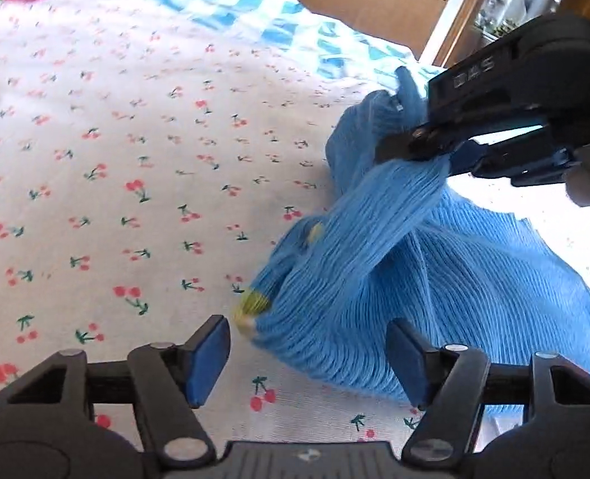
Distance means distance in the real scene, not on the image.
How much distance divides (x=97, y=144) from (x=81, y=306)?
5.37 inches

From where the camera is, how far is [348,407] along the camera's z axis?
18.5 cm

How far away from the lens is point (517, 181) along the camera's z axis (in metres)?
0.22

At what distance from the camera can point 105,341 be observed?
163 millimetres

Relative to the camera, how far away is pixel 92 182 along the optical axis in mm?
232

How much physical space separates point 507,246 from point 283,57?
16.47 inches

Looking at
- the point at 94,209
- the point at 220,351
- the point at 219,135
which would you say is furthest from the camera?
the point at 219,135

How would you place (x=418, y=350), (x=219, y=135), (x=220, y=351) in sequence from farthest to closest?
(x=219, y=135), (x=220, y=351), (x=418, y=350)

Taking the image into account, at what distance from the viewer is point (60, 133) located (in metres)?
0.25

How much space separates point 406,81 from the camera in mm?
236

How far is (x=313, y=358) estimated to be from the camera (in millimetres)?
165

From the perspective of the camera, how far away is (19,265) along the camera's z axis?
0.554 feet

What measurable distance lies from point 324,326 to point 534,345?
150mm

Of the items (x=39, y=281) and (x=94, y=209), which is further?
(x=94, y=209)

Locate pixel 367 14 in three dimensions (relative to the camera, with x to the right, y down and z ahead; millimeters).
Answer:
(387, -1210, 2002)

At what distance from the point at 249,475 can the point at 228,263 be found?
0.18 metres

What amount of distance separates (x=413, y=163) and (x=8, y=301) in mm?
207

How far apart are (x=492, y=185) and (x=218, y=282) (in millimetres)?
390

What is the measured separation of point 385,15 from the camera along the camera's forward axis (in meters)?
2.00

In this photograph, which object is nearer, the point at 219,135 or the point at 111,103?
the point at 111,103

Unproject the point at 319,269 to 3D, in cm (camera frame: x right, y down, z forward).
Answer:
(1.1, 1.3, 17.9)

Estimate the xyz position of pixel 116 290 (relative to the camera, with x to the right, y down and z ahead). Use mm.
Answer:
(-85, 25, 187)

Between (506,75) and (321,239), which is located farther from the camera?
(321,239)
